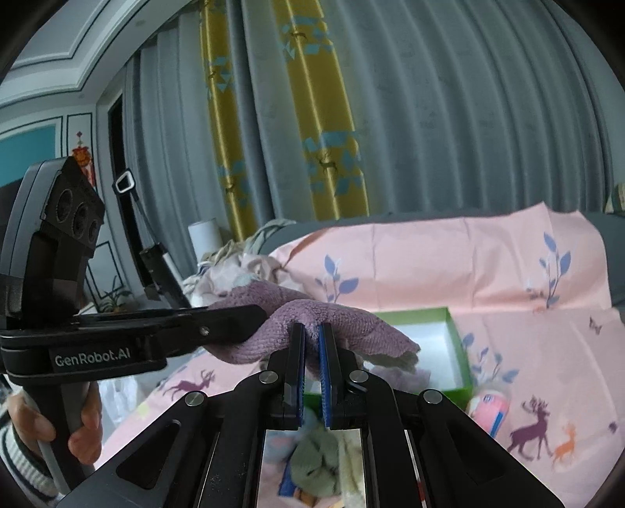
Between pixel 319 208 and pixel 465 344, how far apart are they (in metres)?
0.839

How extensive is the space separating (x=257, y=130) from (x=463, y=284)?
1.014m

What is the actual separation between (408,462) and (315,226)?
0.738 meters

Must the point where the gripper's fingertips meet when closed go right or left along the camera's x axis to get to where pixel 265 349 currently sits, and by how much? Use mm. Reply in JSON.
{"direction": "left", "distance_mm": 25}

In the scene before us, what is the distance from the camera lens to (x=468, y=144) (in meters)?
0.722

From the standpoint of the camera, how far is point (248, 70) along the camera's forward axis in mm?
851

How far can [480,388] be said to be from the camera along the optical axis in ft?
0.771

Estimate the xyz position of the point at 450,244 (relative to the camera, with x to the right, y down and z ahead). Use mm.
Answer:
(333, -54, 502)

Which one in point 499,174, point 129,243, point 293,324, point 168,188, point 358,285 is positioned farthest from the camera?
point 129,243

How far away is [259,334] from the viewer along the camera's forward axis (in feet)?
0.416

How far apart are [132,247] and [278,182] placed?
1.941 metres

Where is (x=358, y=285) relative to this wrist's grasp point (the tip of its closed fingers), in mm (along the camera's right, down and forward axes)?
(121, 8, 469)

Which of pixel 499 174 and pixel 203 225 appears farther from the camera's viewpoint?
pixel 203 225

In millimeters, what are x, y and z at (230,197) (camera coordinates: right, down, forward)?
(-410, -360, 1164)

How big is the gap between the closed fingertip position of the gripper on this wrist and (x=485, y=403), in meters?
0.264

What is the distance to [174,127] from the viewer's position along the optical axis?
3.770ft

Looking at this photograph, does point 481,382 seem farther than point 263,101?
No

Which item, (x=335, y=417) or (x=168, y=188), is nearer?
(x=335, y=417)

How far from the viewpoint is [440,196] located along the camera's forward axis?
2.785 feet

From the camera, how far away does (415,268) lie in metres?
0.534

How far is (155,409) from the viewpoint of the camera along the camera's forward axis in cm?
34.4

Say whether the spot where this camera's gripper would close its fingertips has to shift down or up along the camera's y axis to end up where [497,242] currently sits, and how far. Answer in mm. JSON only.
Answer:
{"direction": "up", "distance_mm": 98}

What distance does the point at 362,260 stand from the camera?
592mm

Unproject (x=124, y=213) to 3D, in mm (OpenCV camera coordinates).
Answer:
(-1851, -537, 1840)

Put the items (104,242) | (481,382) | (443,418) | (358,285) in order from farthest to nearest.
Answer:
(104,242) > (358,285) > (481,382) > (443,418)

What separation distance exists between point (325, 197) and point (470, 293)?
27.99 inches

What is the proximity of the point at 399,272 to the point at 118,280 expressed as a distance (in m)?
2.475
